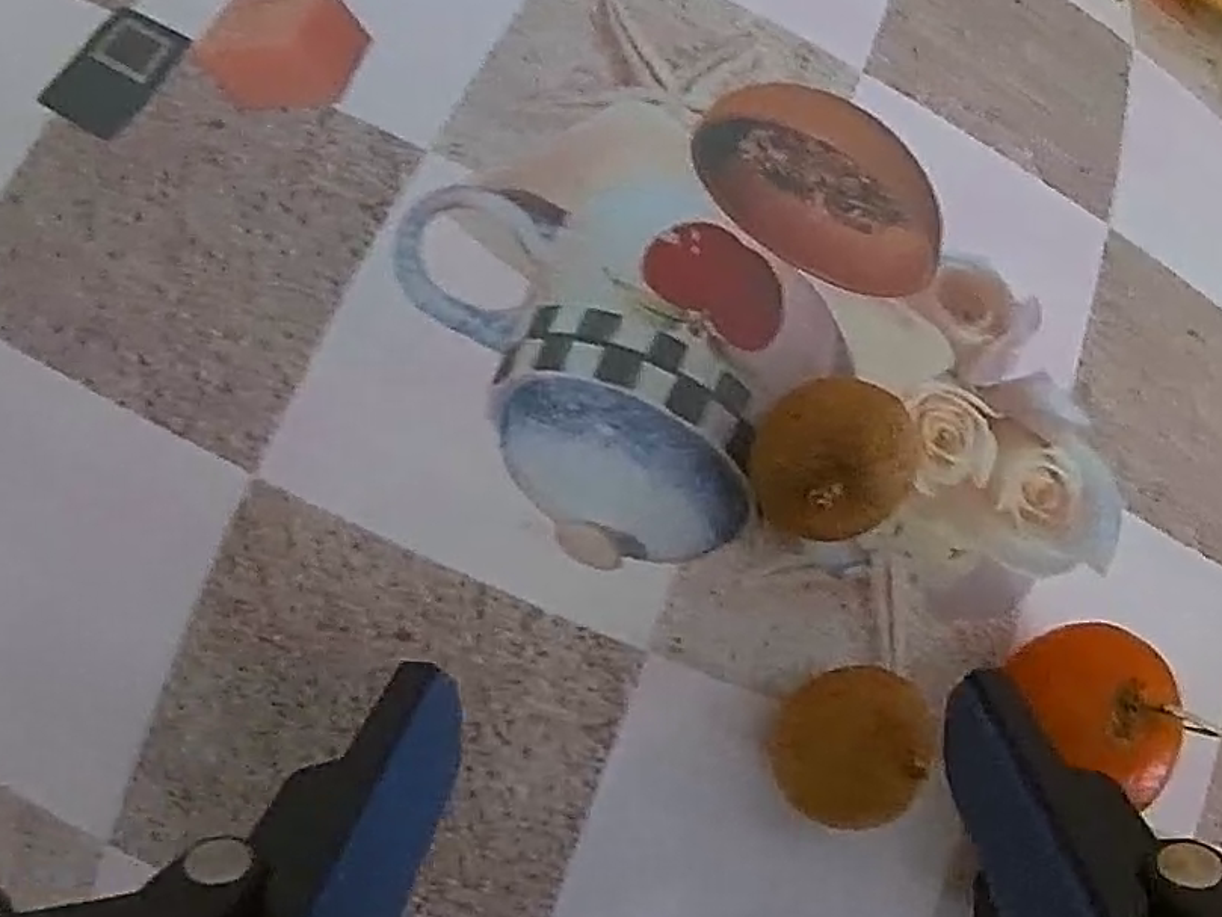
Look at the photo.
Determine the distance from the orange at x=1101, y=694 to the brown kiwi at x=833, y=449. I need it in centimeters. 6 centimeters
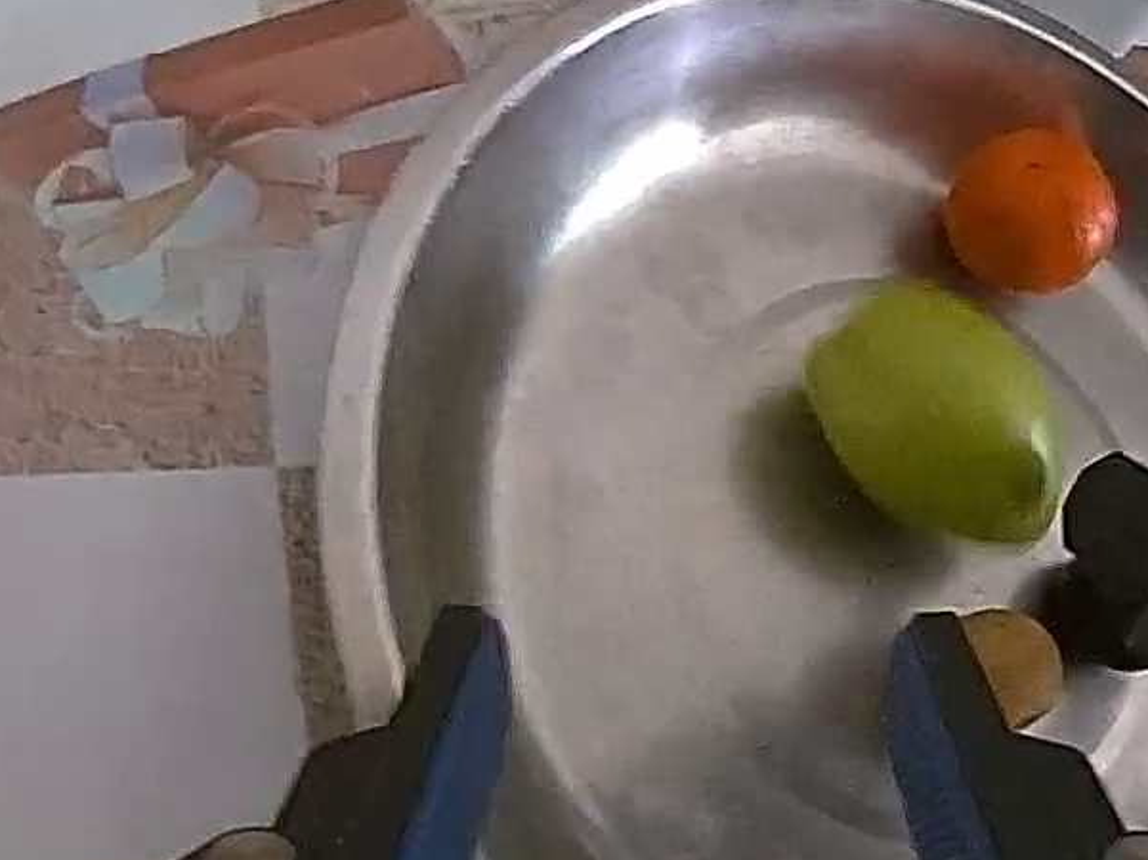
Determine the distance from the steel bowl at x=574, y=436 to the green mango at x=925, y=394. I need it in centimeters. 6 centimeters
